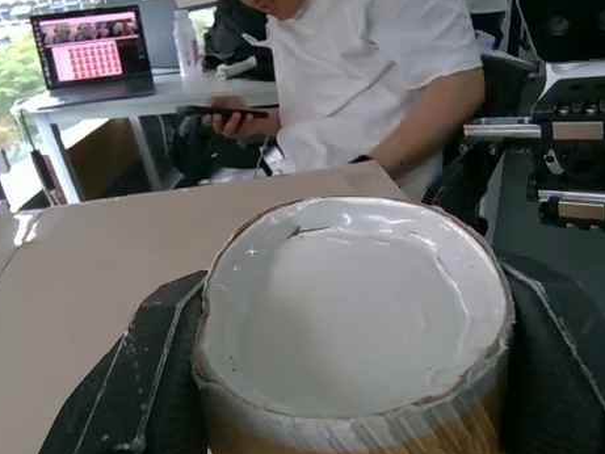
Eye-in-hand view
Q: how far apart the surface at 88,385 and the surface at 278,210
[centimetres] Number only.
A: 4.8
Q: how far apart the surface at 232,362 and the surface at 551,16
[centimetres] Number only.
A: 18.7
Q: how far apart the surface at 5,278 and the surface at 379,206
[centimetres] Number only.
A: 44.6
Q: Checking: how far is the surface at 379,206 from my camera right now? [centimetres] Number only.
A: 9.7
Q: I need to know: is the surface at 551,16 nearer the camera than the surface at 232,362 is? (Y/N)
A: N
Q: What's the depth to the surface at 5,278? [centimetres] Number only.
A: 44.6
